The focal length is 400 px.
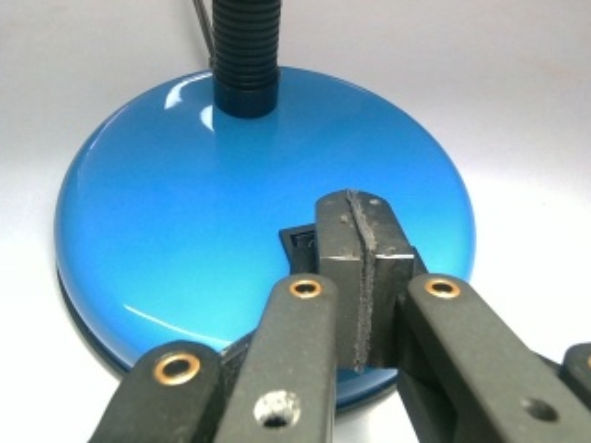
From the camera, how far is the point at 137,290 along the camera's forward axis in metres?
0.105

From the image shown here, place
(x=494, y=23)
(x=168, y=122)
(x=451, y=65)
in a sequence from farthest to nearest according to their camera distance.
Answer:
(x=494, y=23) → (x=451, y=65) → (x=168, y=122)

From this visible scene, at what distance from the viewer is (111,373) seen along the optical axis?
115mm

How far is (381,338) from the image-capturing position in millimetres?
78

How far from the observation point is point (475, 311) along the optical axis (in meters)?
0.064

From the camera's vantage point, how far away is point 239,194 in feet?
0.413

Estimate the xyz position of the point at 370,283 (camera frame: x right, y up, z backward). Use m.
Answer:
(0.015, -0.012, -0.078)

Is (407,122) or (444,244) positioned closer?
(444,244)

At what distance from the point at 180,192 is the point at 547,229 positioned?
14.6 cm

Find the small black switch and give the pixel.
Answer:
(300, 242)

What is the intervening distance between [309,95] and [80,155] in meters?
0.086

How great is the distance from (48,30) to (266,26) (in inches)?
6.14

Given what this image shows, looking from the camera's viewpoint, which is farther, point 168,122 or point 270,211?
point 168,122

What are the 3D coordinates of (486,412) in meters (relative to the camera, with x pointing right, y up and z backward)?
(0.022, -0.022, -0.046)

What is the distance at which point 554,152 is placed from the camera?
0.194 m

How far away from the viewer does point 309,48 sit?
229 mm

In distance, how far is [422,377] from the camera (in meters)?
0.068

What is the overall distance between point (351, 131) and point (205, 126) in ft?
0.173
